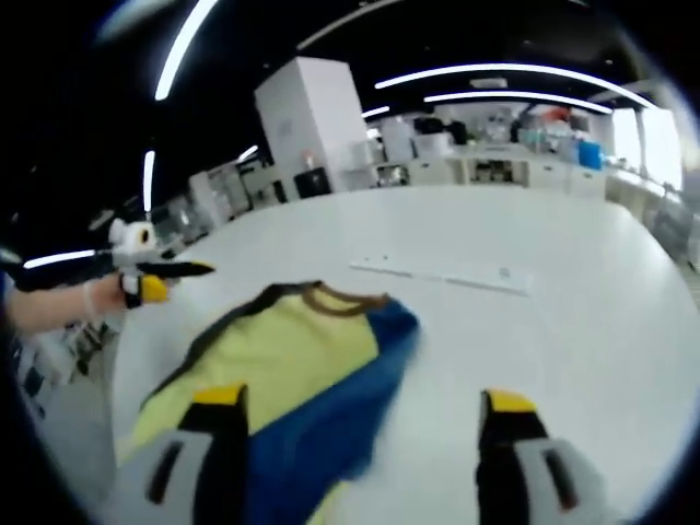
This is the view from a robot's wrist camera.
Along the viewing direction, how far away is the surface at (x=230, y=181)?
Answer:
The depth at the surface at (x=230, y=181) is 185 in.
am i right that the surface at (x=275, y=369) is further from camera than the surface at (x=539, y=196)
(Y/N)
Answer:
N
How far away from the viewer does the surface at (x=486, y=265) sit?
Answer:
The depth of the surface at (x=486, y=265) is 12 in.
Distance from camera: which is greater, the surface at (x=443, y=420) or the surface at (x=207, y=248)?
Answer:
Of the surface at (x=443, y=420) and the surface at (x=207, y=248), the camera is farther from the surface at (x=207, y=248).
How far into the scene is the surface at (x=448, y=118), counting from the camera?
Answer:
The image puts the surface at (x=448, y=118) at a depth of 166 in.
